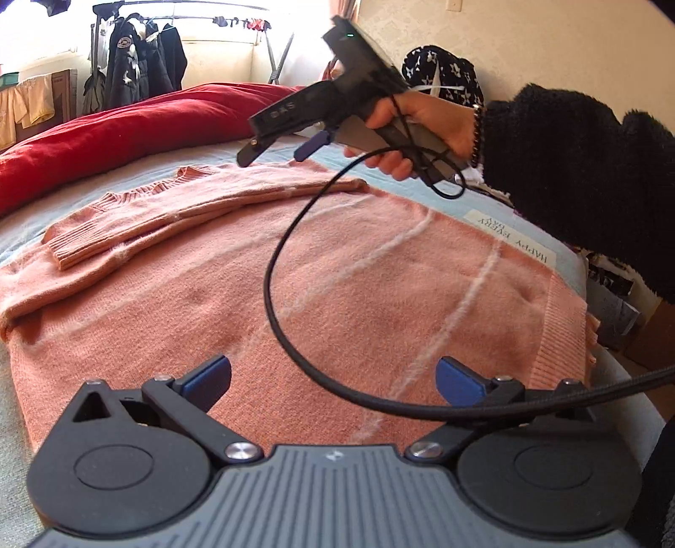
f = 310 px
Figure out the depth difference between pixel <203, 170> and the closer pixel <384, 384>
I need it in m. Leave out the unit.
0.25

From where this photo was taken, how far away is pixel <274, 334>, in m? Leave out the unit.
0.19

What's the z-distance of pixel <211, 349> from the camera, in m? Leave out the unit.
0.17

